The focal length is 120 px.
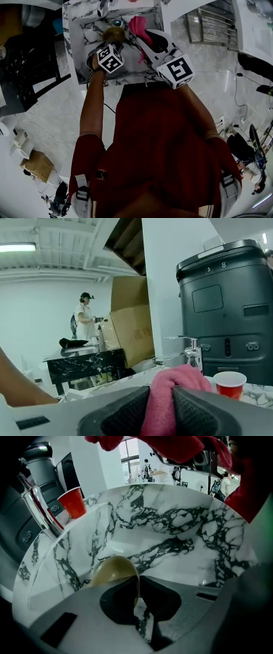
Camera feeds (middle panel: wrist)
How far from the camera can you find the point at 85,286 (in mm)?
3342

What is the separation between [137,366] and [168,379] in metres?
0.885

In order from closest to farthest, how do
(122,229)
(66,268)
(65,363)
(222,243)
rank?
1. (65,363)
2. (222,243)
3. (122,229)
4. (66,268)

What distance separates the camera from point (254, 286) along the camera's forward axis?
0.331 metres

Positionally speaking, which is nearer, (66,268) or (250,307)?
(250,307)

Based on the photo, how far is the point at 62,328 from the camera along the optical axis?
300.3cm

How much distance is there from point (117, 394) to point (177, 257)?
1.188m

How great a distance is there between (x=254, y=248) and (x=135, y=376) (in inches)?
29.08

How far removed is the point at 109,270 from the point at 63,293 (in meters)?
1.389

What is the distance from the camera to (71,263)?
111.74 inches

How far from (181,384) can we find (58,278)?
3.846 metres

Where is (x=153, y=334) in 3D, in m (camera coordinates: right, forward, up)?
(0.129, 0.865, -0.055)

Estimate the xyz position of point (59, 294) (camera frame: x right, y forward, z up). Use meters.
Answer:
(-2.144, 3.004, 0.869)

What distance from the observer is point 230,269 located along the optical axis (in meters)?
0.401

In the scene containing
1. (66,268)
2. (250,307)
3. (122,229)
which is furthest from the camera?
(66,268)

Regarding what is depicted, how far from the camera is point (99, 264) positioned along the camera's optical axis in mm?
2846

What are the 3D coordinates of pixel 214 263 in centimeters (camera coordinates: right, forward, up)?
(36.7, 44.8, 32.2)

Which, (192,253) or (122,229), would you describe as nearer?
(192,253)

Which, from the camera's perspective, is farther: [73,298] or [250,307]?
[73,298]

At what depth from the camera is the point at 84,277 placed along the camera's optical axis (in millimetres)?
3202

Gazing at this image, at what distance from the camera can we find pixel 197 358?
0.254 metres

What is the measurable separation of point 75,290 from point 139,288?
298.6 centimetres

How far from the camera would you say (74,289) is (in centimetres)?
319.5
